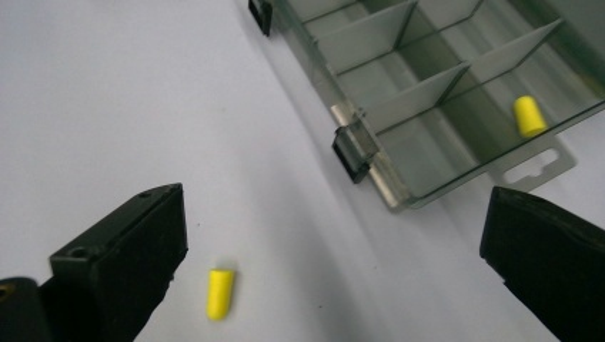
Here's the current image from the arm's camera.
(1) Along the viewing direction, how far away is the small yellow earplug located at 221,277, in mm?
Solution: Around 156 millimeters.
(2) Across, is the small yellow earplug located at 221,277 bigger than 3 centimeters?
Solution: no
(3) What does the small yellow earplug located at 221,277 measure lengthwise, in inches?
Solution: 1.0 inches or so.
